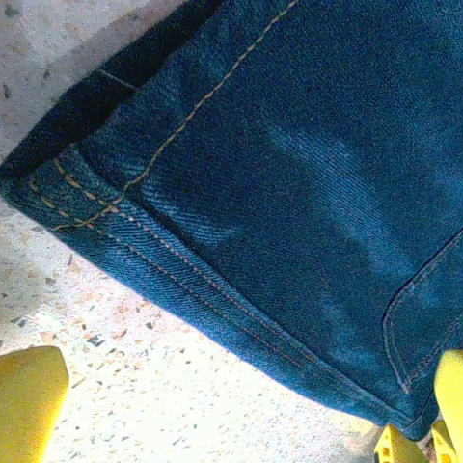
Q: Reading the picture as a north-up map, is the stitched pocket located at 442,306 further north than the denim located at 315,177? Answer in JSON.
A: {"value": "no"}
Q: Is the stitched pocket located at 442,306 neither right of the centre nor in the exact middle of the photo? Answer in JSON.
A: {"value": "no"}
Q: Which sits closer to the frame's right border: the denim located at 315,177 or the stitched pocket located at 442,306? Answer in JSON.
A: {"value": "the stitched pocket"}
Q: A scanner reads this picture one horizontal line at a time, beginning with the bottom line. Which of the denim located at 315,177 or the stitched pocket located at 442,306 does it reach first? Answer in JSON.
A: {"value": "the stitched pocket"}
